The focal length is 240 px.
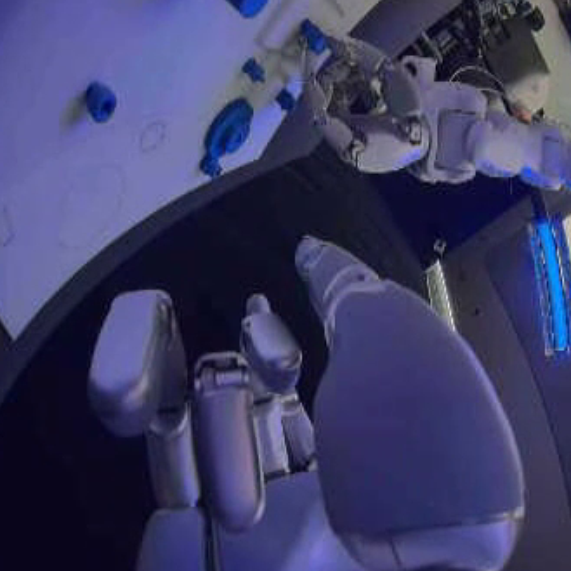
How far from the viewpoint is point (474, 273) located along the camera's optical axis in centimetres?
185.8

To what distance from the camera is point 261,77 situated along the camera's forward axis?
0.660 feet

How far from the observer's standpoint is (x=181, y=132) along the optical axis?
0.20 meters

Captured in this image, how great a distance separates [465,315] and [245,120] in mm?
2263

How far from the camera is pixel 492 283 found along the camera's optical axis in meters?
1.58

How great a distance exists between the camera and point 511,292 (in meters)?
1.34

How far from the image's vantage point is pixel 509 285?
4.537 ft

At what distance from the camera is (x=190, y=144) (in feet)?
0.74

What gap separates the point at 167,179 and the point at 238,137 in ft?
0.28

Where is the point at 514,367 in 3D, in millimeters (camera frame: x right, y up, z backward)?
(1570, -395, -1055)

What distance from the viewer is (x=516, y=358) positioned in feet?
3.52

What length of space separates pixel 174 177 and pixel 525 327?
6.751ft

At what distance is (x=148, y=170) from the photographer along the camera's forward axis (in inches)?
7.76

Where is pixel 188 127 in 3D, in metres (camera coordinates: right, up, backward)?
(-0.095, 0.121, -0.203)

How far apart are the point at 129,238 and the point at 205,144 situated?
0.410 feet

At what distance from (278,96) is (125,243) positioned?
9.59 inches

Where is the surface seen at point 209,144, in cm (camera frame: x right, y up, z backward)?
(-8.7, 12.5, -24.3)
